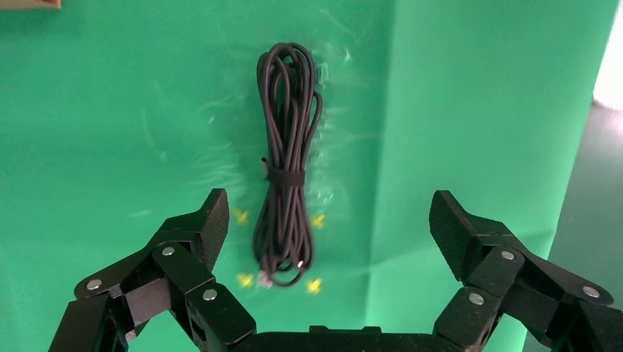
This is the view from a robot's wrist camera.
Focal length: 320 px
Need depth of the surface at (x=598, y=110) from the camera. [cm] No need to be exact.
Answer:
23cm, roughly.
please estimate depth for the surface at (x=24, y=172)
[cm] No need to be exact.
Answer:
Close to 25cm.
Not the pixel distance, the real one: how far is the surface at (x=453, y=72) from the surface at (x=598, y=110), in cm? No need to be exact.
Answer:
It comes to 11cm.
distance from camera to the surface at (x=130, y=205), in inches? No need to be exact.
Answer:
Roughly 10in from the viewpoint.
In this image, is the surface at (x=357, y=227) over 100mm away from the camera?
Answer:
Yes
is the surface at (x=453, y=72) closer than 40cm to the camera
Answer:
Yes
